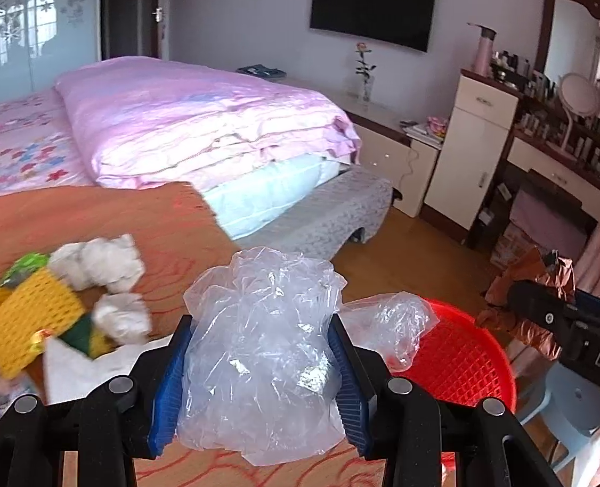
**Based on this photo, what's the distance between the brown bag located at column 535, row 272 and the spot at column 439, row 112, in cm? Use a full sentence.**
The distance separating the brown bag located at column 535, row 272 and the spot at column 439, row 112 is roughly 182.8 cm.

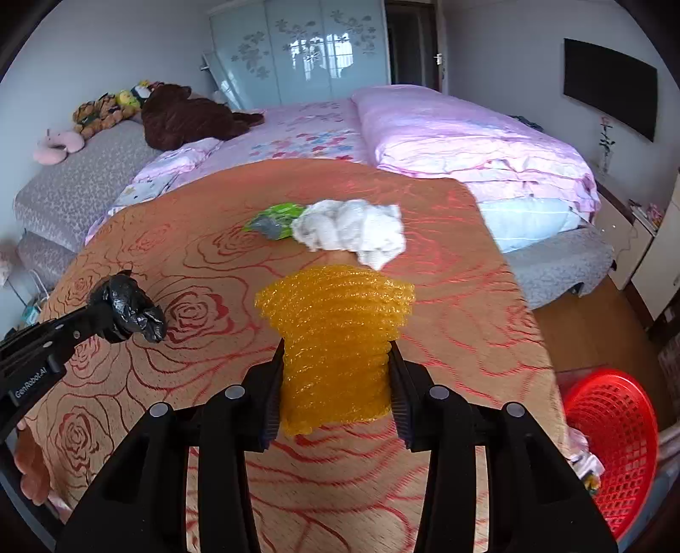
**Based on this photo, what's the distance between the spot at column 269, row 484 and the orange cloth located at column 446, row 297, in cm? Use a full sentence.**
The distance separating the spot at column 269, row 484 and the orange cloth located at column 446, row 297 is roughly 16.6 cm.

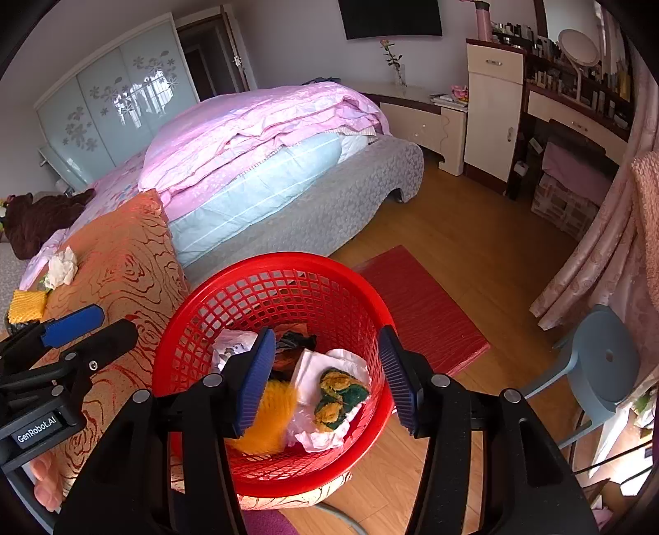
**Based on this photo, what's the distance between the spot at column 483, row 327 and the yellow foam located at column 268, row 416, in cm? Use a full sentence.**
The distance separating the spot at column 483, row 327 and the yellow foam located at column 268, row 416 is roughly 71.5 cm.

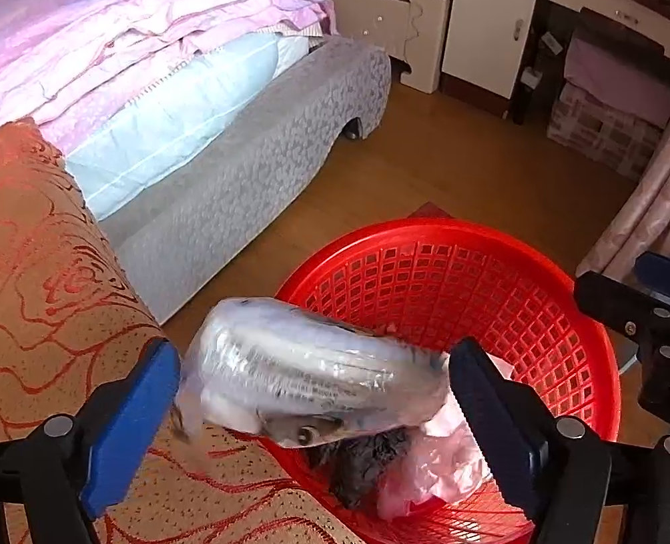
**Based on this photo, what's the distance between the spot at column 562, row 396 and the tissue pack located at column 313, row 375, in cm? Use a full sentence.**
The distance separating the spot at column 562, row 396 and the tissue pack located at column 313, row 375 is roughly 20.5 cm.

